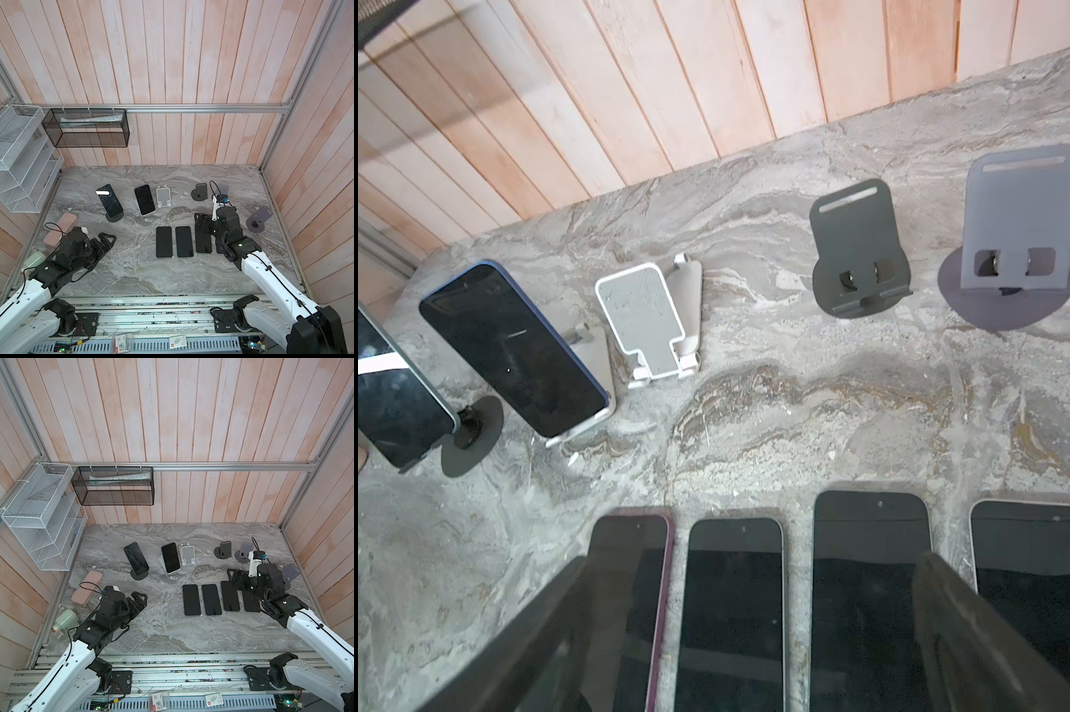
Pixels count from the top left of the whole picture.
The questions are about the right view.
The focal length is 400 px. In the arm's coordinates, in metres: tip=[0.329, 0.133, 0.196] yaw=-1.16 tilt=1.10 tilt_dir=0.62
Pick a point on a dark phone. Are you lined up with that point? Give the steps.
Dark phone: at (369, 378)
Going straight down, the gripper lands at: (861, 609)
Offset right in the picture: about -0.395 m
Offset up in the picture: about 0.169 m
Picture right, in the arm's axes = (cos(yaw), sin(yaw)) = (cos(-1.16), sin(-1.16)) = (0.399, -0.917)
Picture up, in the arm's axes = (-sin(yaw), cos(yaw)) = (0.917, 0.399)
Move = offset right * picture right + offset up * picture up = -0.395 * (0.399, -0.917) + 0.169 * (0.917, 0.399) = (-0.003, 0.430) m
New position = tip + move = (0.329, 0.133) + (-0.003, 0.430) = (0.326, 0.563) m
Distance to move = sqrt((-0.003)^2 + 0.430^2) = 0.430 m
Lined up (within 0.02 m)? 0.430 >= 0.02, so no
